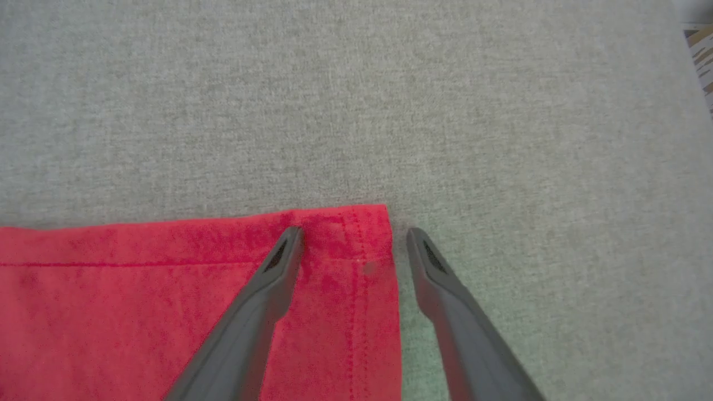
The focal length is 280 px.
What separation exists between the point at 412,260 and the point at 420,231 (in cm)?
1.1

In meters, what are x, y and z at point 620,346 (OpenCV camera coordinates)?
(0.112, 0.062, 0.110)

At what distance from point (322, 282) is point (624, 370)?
134 millimetres

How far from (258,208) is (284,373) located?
2.28 inches

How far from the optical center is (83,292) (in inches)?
3.50

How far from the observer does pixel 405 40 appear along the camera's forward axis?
0.391ft

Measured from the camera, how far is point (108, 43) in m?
0.108

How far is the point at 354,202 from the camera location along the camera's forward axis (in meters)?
0.104

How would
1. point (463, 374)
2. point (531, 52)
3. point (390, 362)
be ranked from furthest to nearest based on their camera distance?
point (531, 52) > point (390, 362) > point (463, 374)

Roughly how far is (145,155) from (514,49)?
16.3cm

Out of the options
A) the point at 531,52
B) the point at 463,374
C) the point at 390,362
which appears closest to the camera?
the point at 463,374

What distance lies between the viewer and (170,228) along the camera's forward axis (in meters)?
0.094

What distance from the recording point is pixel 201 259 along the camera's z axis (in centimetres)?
9.5

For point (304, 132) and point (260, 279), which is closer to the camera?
point (260, 279)

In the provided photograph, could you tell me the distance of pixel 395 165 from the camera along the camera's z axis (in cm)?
10.9

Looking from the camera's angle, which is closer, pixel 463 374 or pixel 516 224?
pixel 463 374

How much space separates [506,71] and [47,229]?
0.194 metres

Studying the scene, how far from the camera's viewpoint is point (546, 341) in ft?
0.346

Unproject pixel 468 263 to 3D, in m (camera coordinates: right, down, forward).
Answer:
(0.044, 0.025, 0.105)

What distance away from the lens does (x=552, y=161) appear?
117mm

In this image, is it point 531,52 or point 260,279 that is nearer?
point 260,279

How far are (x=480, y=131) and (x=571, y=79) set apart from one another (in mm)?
58

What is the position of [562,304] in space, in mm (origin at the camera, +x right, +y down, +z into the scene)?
(84, 42, 108)
